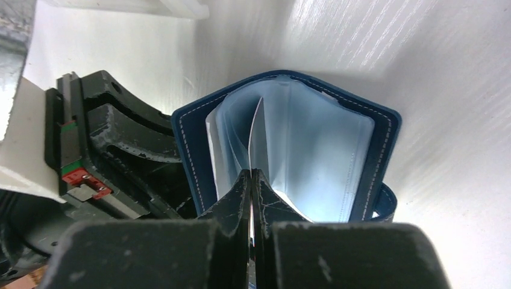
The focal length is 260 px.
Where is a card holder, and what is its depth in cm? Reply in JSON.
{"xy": [281, 121], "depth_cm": 16.8}
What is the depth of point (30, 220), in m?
0.12
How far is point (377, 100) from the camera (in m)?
0.15
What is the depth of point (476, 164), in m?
0.15
